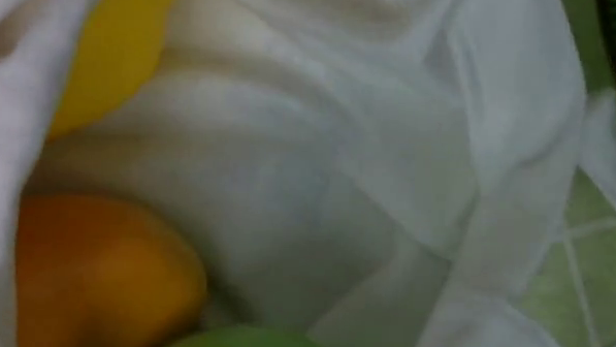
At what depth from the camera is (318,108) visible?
25.5 centimetres

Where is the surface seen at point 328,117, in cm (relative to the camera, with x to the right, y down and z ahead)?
(0.6, -1.5, 25.6)

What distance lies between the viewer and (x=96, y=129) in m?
0.26

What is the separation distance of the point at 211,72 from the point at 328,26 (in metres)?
0.04

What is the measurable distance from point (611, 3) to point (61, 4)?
0.524ft

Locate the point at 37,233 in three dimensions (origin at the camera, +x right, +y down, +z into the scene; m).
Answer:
(-0.061, 0.014, 0.224)

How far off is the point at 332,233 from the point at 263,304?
0.03m

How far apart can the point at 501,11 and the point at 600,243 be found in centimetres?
11.0

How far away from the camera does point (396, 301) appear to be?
251 mm

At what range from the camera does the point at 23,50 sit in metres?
0.18

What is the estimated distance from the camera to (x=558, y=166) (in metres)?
0.21

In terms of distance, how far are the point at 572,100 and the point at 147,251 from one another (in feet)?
0.35

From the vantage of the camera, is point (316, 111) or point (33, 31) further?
point (316, 111)

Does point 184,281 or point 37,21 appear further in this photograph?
point 184,281

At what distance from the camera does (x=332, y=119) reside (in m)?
0.26

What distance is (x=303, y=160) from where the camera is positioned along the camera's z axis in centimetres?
26.1

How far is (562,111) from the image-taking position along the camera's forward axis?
0.21m

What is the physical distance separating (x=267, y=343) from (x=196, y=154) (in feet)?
0.25

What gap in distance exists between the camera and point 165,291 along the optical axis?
0.757 ft

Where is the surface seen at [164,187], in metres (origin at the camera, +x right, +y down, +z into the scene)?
(-0.038, 0.004, 0.261)
